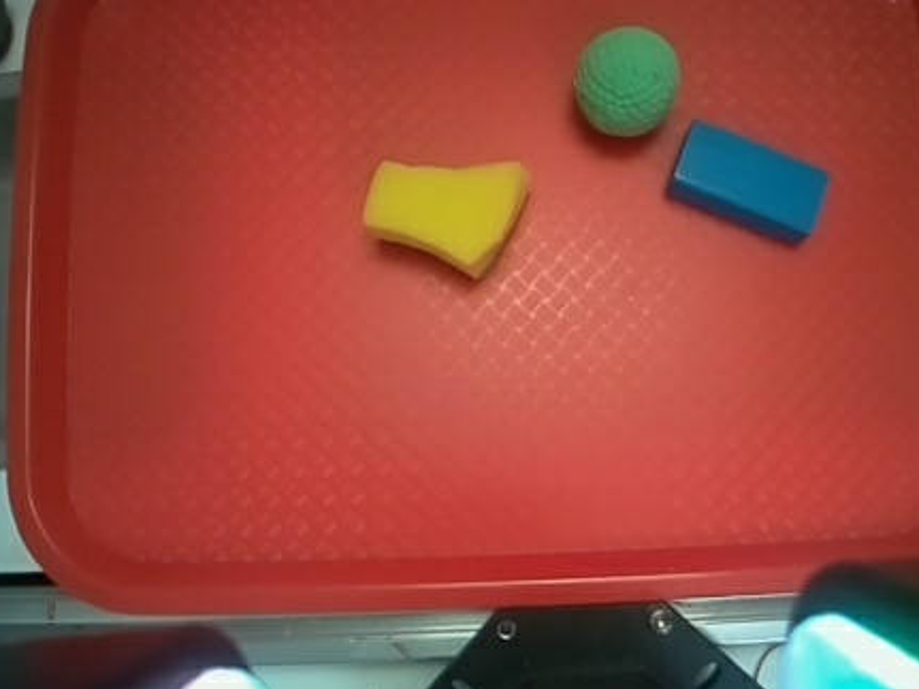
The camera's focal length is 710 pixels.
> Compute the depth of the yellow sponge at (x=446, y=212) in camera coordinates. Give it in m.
0.269 meters
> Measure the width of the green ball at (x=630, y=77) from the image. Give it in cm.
4.2 centimeters
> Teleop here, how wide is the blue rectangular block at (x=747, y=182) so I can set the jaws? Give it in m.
0.033 meters
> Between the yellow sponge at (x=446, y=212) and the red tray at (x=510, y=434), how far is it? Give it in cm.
9.2 centimeters
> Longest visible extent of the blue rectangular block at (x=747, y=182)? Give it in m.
0.062 meters
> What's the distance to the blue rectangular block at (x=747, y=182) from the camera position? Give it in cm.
28.5 centimeters
